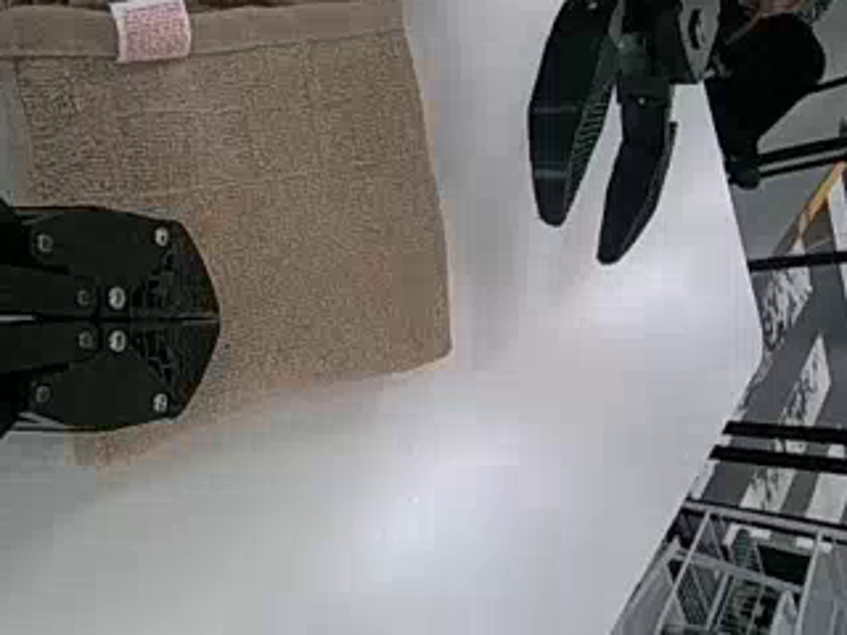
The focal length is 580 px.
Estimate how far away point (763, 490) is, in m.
3.107
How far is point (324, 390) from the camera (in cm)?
30.3
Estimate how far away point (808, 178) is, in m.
3.988
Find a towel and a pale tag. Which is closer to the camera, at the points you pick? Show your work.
Towel: pixel (318, 250), depth: about 27.7 cm
Pale tag: pixel (152, 30), depth: about 23.1 cm
Compare the depths: 23.1 < 27.7
Closer: pale tag
